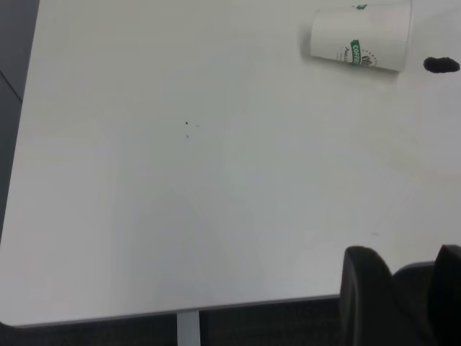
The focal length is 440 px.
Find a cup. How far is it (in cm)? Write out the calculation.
Location: (361, 37)
Edges: (310, 35), (409, 35)
Size in pixels = 409 − 310 = 99 px
True size ≈ 12.1 cm
Distance from the camera = focal length × true size ÷ size in pixels = 440 × 12.1 ÷ 99 = 53.8 cm
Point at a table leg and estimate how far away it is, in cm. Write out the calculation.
Location: (189, 328)
Edges: (177, 328), (200, 328)
Size in pixels = 200 − 177 = 23 px
True size ≈ 5.8 cm
Distance from the camera = focal length × true size ÷ size in pixels = 440 × 5.8 ÷ 23 = 111.0 cm
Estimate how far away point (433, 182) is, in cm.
51.5
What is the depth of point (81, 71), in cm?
61.1
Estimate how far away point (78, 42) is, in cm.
63.3
